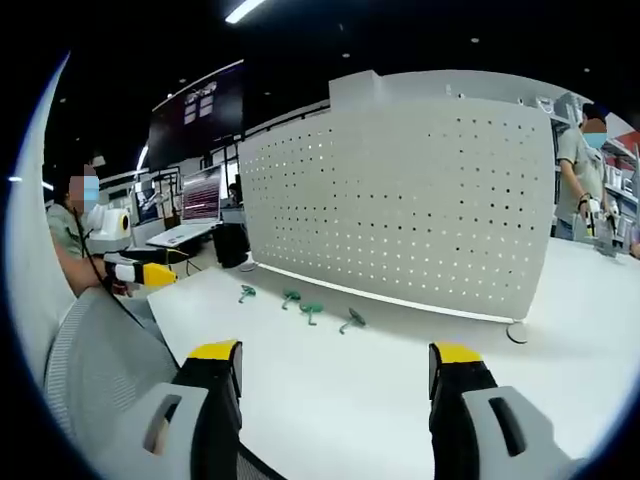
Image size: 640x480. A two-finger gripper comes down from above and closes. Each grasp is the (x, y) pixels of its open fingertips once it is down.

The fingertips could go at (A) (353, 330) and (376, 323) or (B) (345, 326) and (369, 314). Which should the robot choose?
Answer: B

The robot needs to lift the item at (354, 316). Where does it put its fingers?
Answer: [[343, 325], [368, 313]]

